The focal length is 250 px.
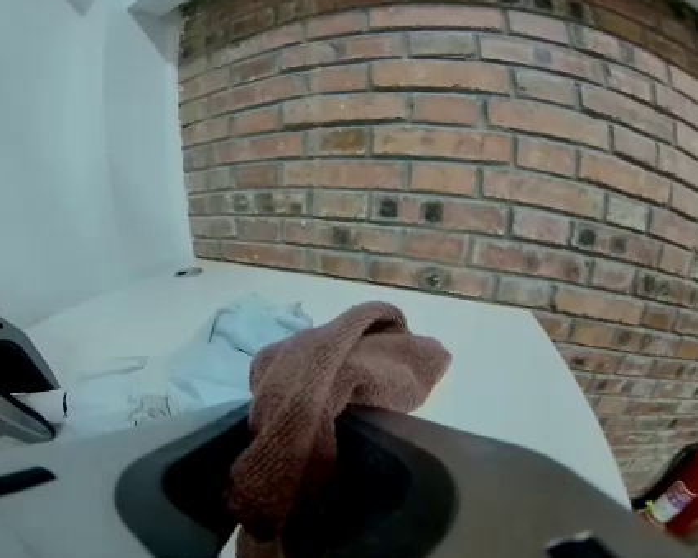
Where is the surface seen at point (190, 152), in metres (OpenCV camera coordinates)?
(-0.387, -0.331, 0.508)

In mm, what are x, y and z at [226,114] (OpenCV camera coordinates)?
(-258, -379, 457)

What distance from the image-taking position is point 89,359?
201 millimetres

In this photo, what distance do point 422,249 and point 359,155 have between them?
0.204 metres

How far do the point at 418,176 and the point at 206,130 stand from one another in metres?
0.490

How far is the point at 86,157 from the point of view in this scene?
0.976 ft

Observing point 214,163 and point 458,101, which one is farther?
point 214,163

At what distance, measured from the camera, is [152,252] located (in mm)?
491

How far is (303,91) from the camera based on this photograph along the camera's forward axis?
0.412 meters

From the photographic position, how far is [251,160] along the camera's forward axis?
1.578 feet

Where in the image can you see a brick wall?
(499,116)

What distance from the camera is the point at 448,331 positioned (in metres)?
0.370

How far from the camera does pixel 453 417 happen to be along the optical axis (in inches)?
8.81

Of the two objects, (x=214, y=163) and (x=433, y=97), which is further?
(x=214, y=163)

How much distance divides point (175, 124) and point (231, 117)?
0.189 m

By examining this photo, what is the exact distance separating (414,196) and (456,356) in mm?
272

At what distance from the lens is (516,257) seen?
0.428 m

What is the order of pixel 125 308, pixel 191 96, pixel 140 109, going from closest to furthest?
pixel 125 308
pixel 140 109
pixel 191 96
